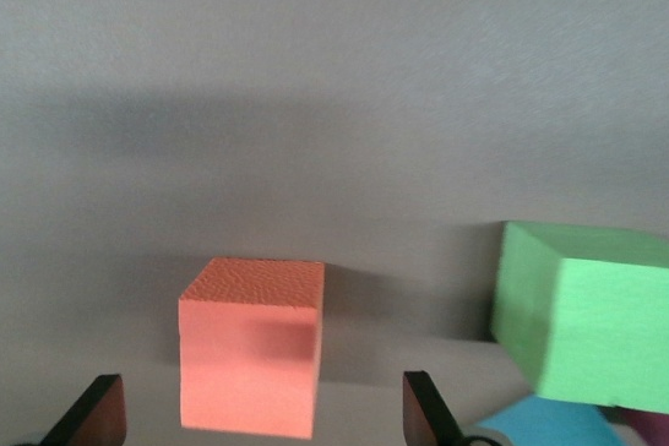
> For someone facing the camera, would it be right to tell them the green block at x=588, y=319 is on their right compared to the pink block at x=250, y=313?
no
> Suppose I rotate this shot 90° clockwise to make it portrait. Will the green block at x=588, y=319 sit lower or higher in the frame than the pink block at x=250, y=313?
lower
